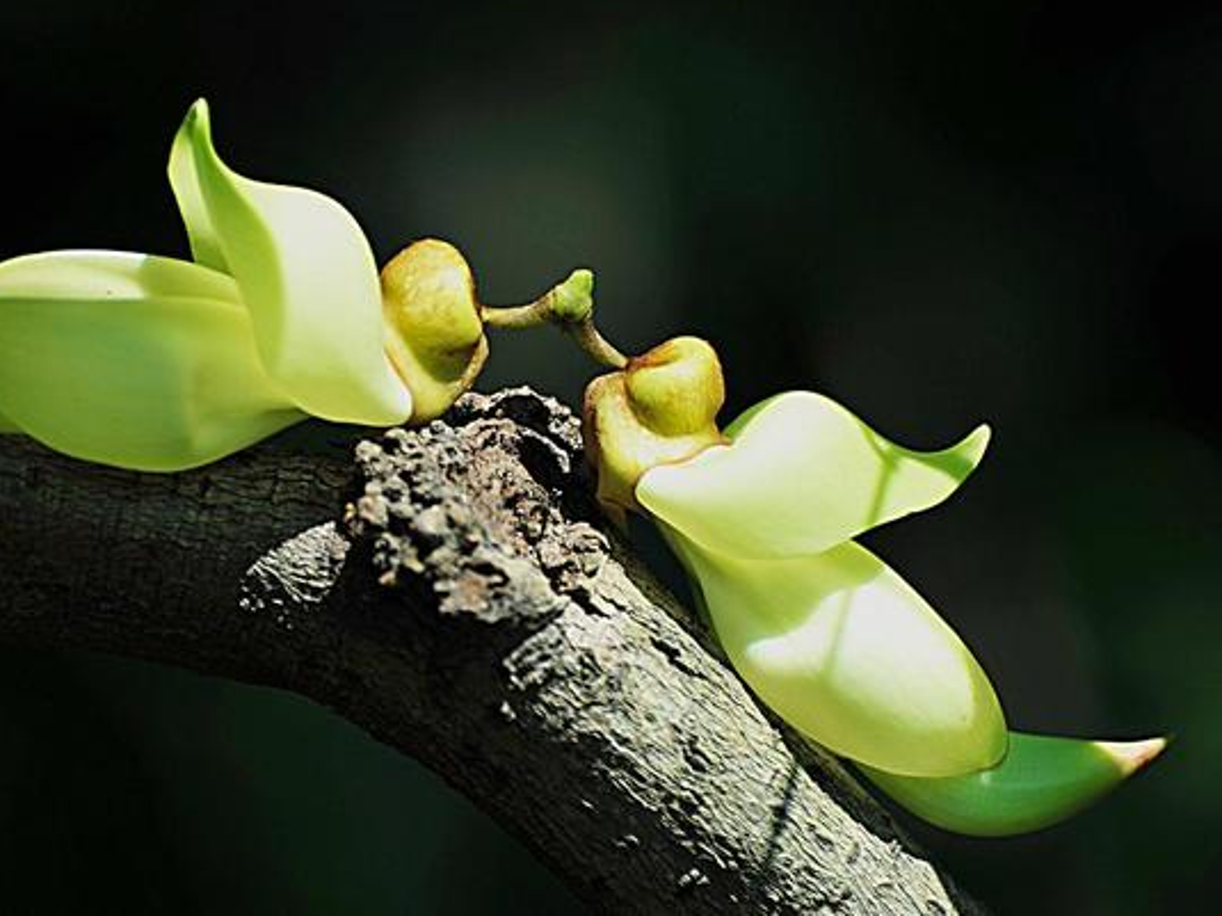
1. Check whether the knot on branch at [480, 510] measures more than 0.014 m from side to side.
Yes
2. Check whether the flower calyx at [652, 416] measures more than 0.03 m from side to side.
No
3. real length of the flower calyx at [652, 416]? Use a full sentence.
The span of the flower calyx at [652, 416] along its longest direction is 0.024 m.
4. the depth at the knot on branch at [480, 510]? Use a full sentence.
As far as I can tell, the knot on branch at [480, 510] is 0.420 m from the camera.
